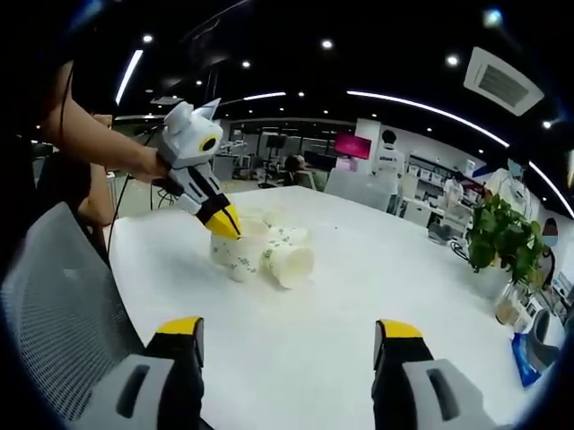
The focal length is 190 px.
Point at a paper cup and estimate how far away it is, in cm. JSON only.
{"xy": [290, 262], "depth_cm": 29.8}
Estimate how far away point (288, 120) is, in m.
4.876
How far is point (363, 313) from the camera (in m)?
0.270
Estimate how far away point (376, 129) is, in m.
4.215
